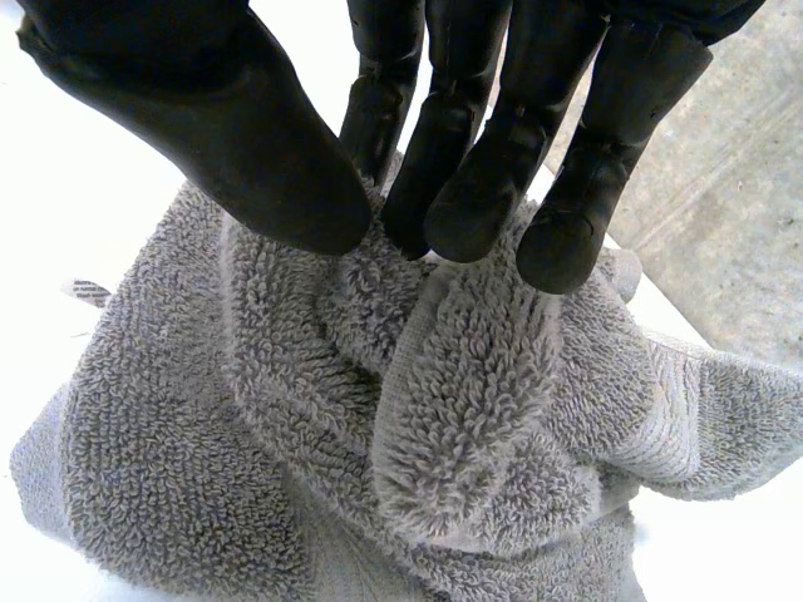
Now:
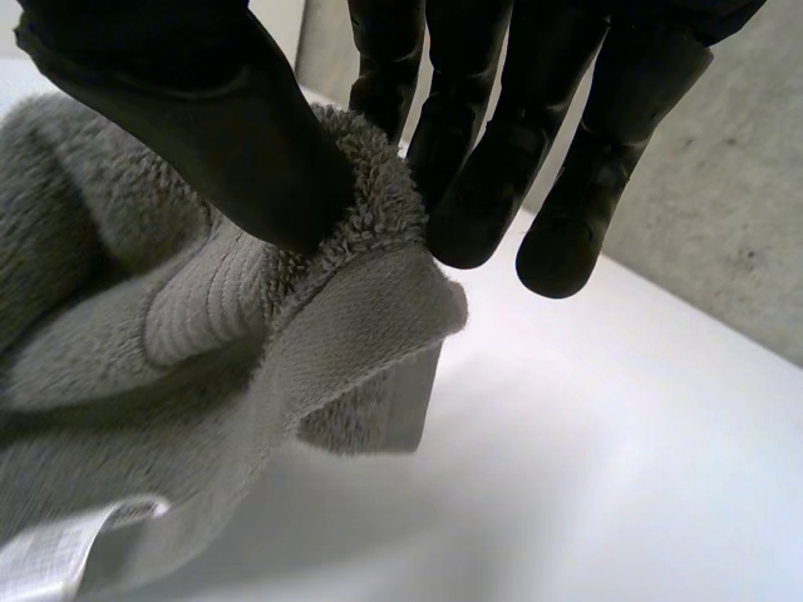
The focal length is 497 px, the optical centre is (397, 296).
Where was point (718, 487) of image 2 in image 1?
[714, 520]
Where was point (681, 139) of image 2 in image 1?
[785, 217]
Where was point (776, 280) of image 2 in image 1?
out of view
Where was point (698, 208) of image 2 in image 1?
[775, 285]
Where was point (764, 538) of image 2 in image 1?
[742, 575]
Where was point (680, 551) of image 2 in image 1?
[666, 552]
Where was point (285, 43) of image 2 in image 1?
hidden
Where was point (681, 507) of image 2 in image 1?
[678, 521]
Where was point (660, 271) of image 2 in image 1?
[715, 331]
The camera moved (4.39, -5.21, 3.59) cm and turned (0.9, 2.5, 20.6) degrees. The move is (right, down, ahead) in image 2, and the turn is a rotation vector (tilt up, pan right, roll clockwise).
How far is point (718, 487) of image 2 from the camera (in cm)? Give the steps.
Same point in image 1: (714, 520)
Lens distortion: small
Without the rotation = (714, 520) rotated by (-0.9, -2.5, -20.6) degrees = (744, 403)
Disparity in y = 403 - 487 = -84 px
Pixels from centre = 403 - 296 = 107 px
Depth = (focal length * move down - pixels from centre * move ahead) / disparity = (497 * (-5.21) - 107 * 3.59) / (-84) = (-2589.37 - 384.13) / (-84) = -2973.5 / (-84) = 35.4 cm
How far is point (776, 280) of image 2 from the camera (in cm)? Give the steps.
Same point in image 1: out of view, so can't triangulate
Estimated depth: about 50.3 cm
